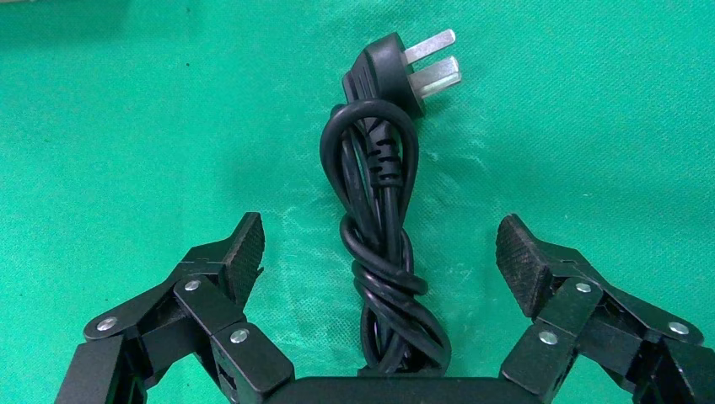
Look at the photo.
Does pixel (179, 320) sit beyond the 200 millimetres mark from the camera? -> Nope
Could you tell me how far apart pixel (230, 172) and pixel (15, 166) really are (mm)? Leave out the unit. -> 138
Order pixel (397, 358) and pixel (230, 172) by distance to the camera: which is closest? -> pixel (397, 358)
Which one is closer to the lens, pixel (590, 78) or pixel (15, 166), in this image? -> pixel (590, 78)
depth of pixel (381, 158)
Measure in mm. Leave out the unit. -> 143
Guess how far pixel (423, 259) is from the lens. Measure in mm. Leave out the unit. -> 180
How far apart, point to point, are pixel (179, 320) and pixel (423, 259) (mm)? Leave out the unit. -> 114
